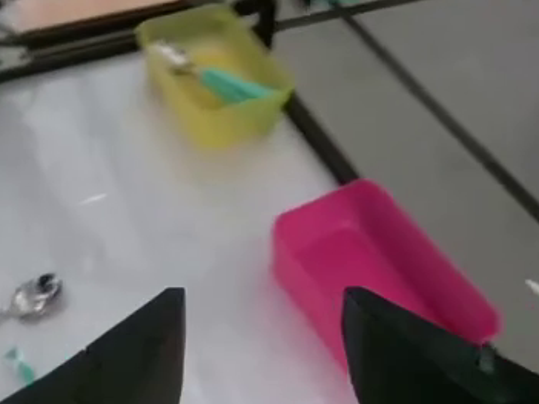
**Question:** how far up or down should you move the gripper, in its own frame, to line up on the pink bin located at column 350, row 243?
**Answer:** down by 15cm

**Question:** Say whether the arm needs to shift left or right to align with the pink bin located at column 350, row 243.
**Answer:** right

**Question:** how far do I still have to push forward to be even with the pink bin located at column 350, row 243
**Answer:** 39cm

